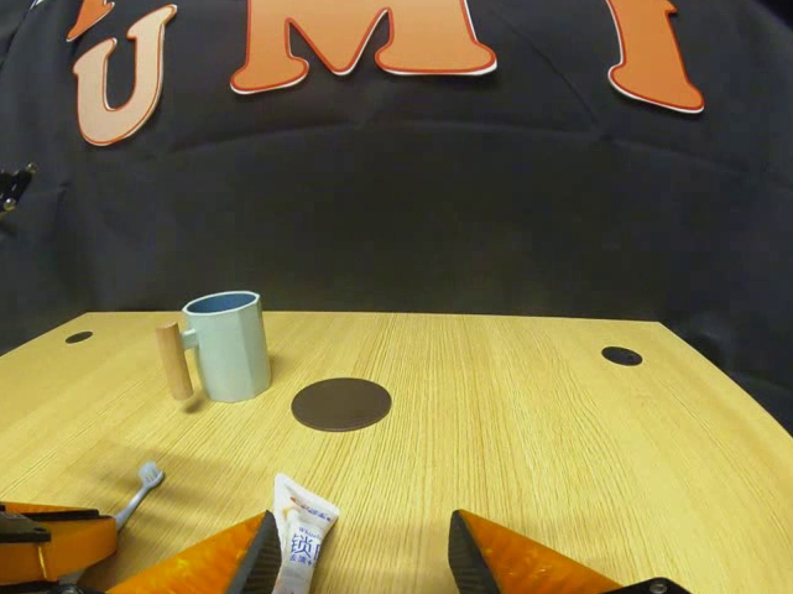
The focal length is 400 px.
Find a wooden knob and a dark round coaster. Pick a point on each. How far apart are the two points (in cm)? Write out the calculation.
Wooden knob: at (170, 338), depth ≈ 30.7 cm
Dark round coaster: at (339, 404), depth ≈ 35.2 cm
Offset across the image ≈ 15.6 cm
Depth offset = 35.2 - 30.7 = 4.5 cm
Distance = √(offset across the image² + depth offset²) = √(15.6² + 4.5²) = 16.2 cm
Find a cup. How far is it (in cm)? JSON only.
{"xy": [224, 335], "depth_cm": 33.5}
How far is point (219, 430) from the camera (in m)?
0.323
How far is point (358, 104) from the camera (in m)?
0.394
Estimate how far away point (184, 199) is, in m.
0.530
